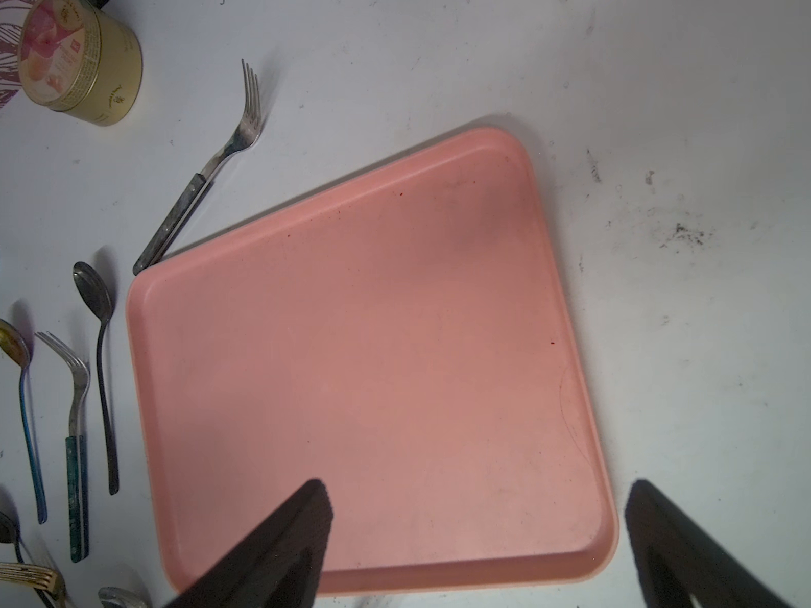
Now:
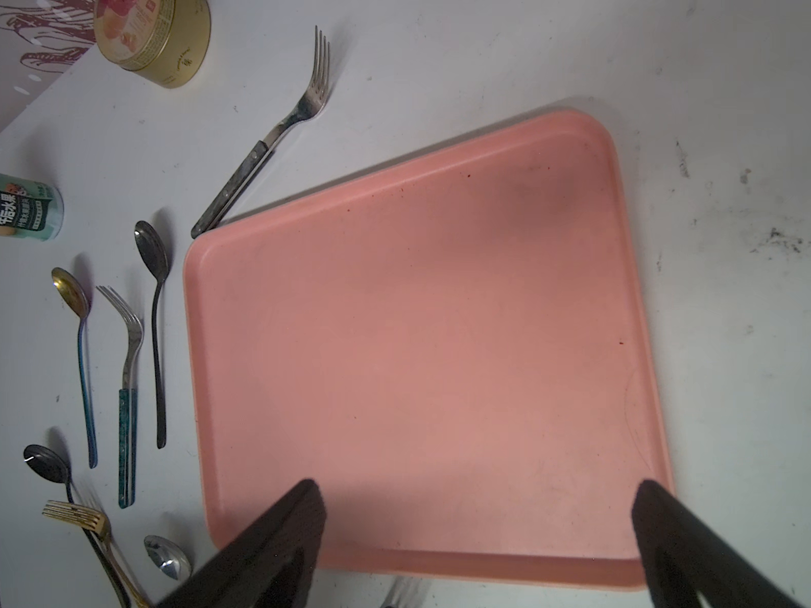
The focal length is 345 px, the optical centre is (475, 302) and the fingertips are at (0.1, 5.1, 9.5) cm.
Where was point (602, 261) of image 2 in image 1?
[530, 267]
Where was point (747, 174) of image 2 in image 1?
[651, 175]
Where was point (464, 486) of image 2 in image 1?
[418, 499]
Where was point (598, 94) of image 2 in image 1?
[514, 110]
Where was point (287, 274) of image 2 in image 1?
[233, 303]
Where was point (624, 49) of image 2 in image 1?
[534, 68]
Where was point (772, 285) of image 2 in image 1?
[680, 276]
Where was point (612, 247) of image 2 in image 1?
[537, 253]
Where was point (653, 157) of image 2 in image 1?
[568, 165]
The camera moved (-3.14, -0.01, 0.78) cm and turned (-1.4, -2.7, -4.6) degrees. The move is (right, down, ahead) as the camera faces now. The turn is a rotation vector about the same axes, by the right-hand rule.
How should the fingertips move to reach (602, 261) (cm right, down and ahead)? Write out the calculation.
In image 1: (530, 267)
Lens distortion: small
Corrected for the turn = (530, 267) rotated by (1.4, 2.7, 4.6) degrees = (550, 263)
Disparity in x = 550 - 602 = -52 px
Pixels from centre = 550 - 475 = 75 px
Depth = (focal length × move right - pixels from centre × move ahead) / disparity = (345 × (-3.14) - 75 × 0.78) / (-52) = (-1083.3 - 58.5) / (-52) = -1141.8 / (-52) = 22.0 cm
Right of the camera ≈ 8.1 cm
Down from the camera ≈ -2.4 cm
From the fingertips = (right, down, depth) - fingertips = (8.1, -2.4, 22.0) - (0.1, 5.1, 9.5) = (8.0, -7.5, 12.5) cm
Would the fingertips close on that exact spot? no
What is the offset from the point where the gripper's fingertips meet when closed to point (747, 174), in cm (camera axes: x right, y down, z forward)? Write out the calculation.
In image 1: (651, 175)
Lens distortion: small
Corrected for the turn = (651, 175) rotated by (1.4, 2.7, 4.6) degrees = (684, 178)
Disparity in x = 684 - 747 = -63 px
Pixels from centre = 684 - 475 = 209 px
Depth = (focal length × move right - pixels from centre × move ahead) / disparity = (345 × (-3.14) - 209 × 0.78) / (-63) = (-1083.3 - 163.02) / (-63) = -1246.32 / (-63) = 19.8 cm
Right of the camera ≈ 15.7 cm
Down from the camera ≈ -6.9 cm
From the fingertips = (right, down, depth) - fingertips = (15.7, -6.9, 19.8) - (0.1, 5.1, 9.5) = (15.6, -12.0, 10.3) cm
Would the fingertips close on that exact spot? no
